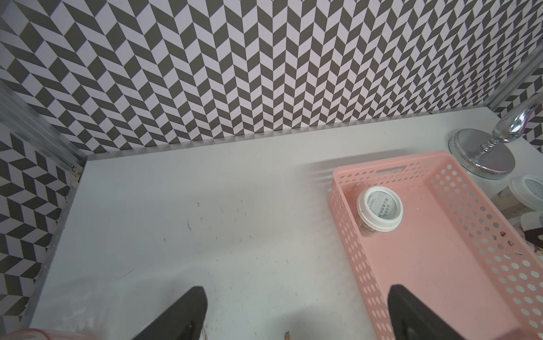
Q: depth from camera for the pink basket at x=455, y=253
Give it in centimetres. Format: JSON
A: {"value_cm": 35.6}
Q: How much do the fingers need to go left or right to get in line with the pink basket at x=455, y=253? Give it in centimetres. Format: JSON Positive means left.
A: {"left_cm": -31.7}
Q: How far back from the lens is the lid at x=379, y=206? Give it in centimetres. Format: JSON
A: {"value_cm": 31.4}
